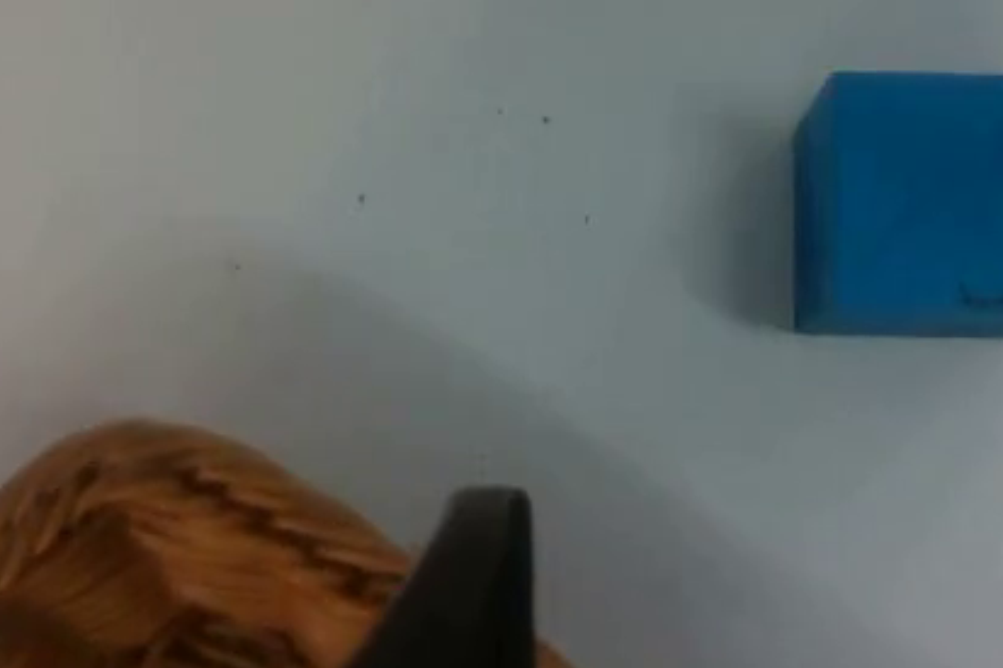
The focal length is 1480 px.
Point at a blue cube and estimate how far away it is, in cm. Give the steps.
Pixel: (936, 183)
Edges: (941, 74), (941, 334)
Size in pixels = 334 − 74 = 260 px
True size ≈ 5.4 cm
Depth = focal length × true size ÷ size in pixels = 1480 × 5.4 ÷ 260 = 30.7 cm
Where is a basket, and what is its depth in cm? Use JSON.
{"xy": [154, 584], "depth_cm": 29.1}
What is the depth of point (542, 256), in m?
0.34
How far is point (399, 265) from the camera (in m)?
0.34
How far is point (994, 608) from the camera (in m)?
0.32
